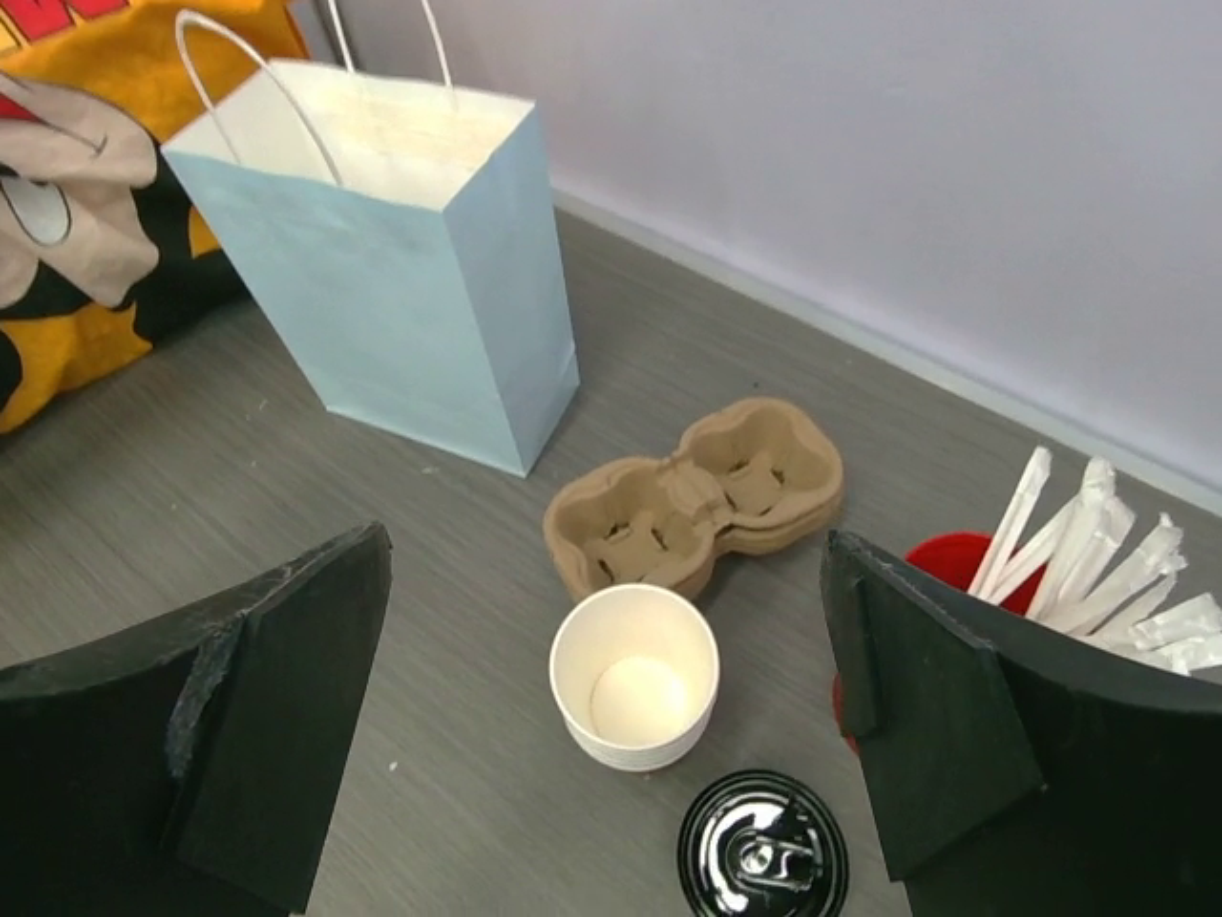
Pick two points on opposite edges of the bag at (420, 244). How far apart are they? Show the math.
Real size ~ 32.6 cm
Edges: (307, 63), (545, 443)
Size in pixels = sqrt((545 - 307)**2 + (443 - 63)**2) = 448 px
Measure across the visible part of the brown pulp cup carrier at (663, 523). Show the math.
Real size ~ 21.8 cm
Edges: (559, 574), (831, 443)
Size in pixels = sqrt((831 - 559)**2 + (574 - 443)**2) = 302 px
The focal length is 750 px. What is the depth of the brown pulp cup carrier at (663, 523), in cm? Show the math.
Depth = focal length * real size / size in pixels = 750 * 21.8 / 302 = 54.1 cm
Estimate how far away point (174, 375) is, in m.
0.73
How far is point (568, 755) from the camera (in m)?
0.50
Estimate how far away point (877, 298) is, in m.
0.68
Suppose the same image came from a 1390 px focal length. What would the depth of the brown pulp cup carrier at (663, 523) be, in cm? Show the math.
Depth = focal length * real size / size in pixels = 1390 * 21.8 / 302 = 100.3 cm
